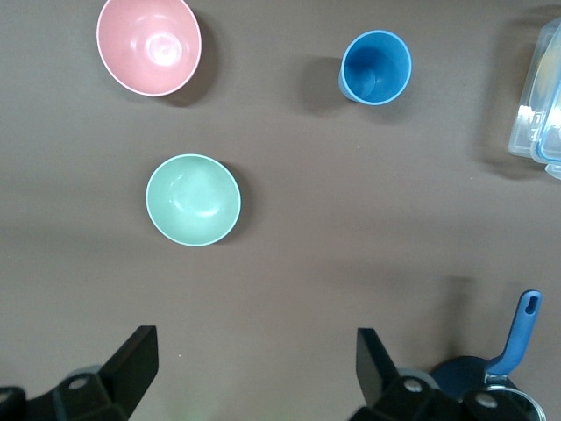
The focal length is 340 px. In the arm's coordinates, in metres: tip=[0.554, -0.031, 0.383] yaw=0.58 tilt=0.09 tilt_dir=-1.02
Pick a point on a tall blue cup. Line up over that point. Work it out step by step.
Tall blue cup: pixel (374, 74)
Where the gripper would land: (274, 199)
Error right in the picture ≈ 0.151 m
Error up in the picture ≈ 0.185 m
Picture right, in the arm's axes = (cos(yaw), sin(yaw)) = (cos(0.58), sin(0.58)) = (0.836, 0.548)
Picture up, in the arm's axes = (-sin(yaw), cos(yaw)) = (-0.548, 0.836)
Move = error right · picture right + error up · picture up = 0.151 · (0.836, 0.548) + 0.185 · (-0.548, 0.836) = (0.025, 0.237) m
Target = tip + move = (0.554, -0.031) + (0.025, 0.237) = (0.579, 0.206) m
Length of the move = √(0.025² + 0.237²) = 0.238 m
Lined up before the move (within 0.02 m)? 0.238 ≥ 0.02, so no
